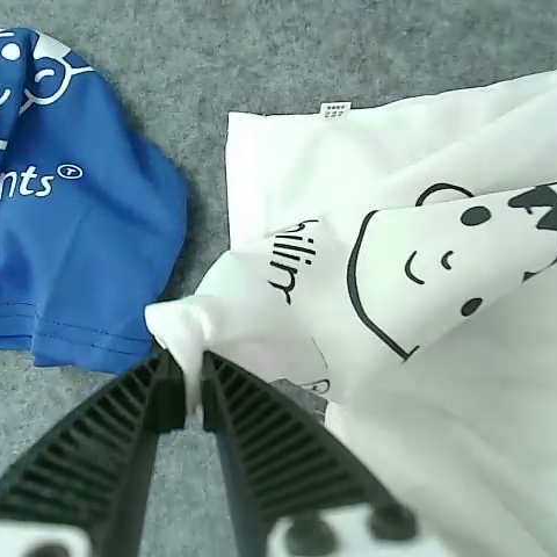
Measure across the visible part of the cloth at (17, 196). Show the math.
Physical size ≈ 16.3 cm
Endpoints: (17, 29), (17, 348)
Size in pixels = 348 - 29 = 319 px
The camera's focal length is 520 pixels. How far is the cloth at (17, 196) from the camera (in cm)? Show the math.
Depth = focal length × physical size / size in pixels = 520 × 16.3 / 319 = 26.6 cm
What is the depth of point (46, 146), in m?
0.264
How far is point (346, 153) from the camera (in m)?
0.245
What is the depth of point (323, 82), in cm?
27.6
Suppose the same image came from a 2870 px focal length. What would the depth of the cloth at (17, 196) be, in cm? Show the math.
Depth = focal length × physical size / size in pixels = 2870 × 16.3 / 319 = 146.6 cm
